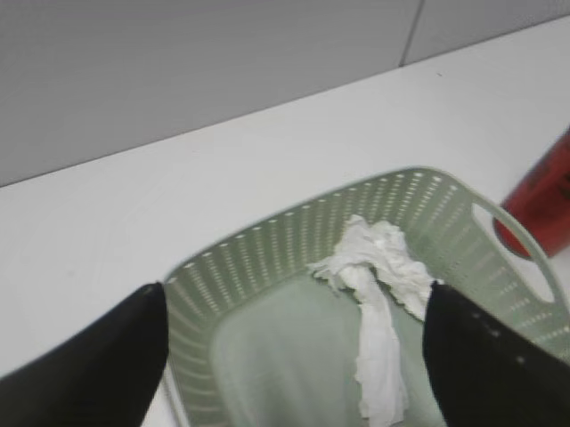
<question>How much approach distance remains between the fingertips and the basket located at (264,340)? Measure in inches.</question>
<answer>6.1in</answer>
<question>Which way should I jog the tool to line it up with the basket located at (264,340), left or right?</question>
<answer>left</answer>
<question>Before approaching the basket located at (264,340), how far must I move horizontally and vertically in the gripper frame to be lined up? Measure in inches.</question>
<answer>0.8in to the left, 5.1in down</answer>
